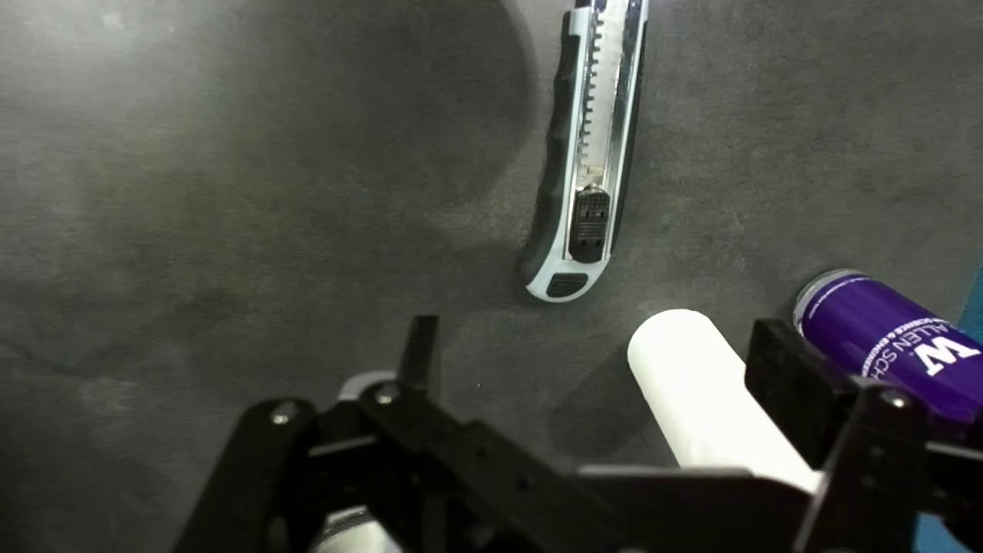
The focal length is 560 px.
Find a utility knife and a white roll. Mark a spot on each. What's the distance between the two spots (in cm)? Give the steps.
Utility knife: pixel (599, 74), depth ≈ 24.2 cm
White roll: pixel (722, 432), depth ≈ 23.3 cm
Difference in the image plane ≈ 16.0 cm
Depth difference = 24.2 − 23.3 = 0.9 cm
Straight-line distance = √(difference in the image plane² + depth difference²) = √(16.0² + 0.9²) = 16.0 cm
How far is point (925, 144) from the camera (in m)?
0.286
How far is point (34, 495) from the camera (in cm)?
33.1
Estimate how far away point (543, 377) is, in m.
0.326
